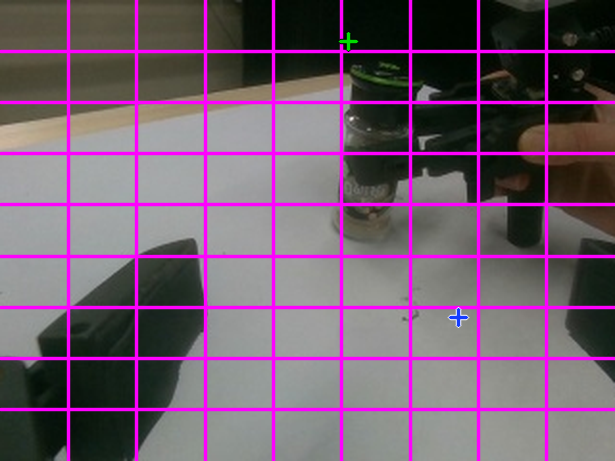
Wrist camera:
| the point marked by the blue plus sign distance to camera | 22.8cm |
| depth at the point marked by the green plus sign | 107.4cm |
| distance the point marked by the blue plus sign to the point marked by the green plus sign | 100.4cm |
